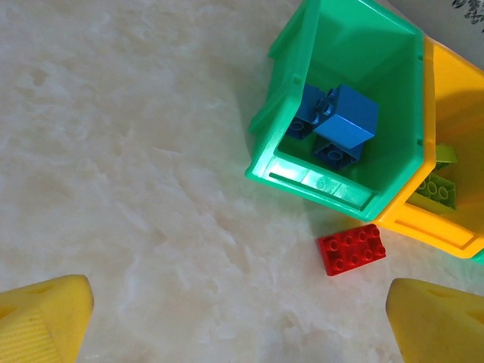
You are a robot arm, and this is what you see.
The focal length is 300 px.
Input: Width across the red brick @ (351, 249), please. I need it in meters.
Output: roughly 0.03 meters
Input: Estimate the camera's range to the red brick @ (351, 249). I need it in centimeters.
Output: roughly 25 centimeters
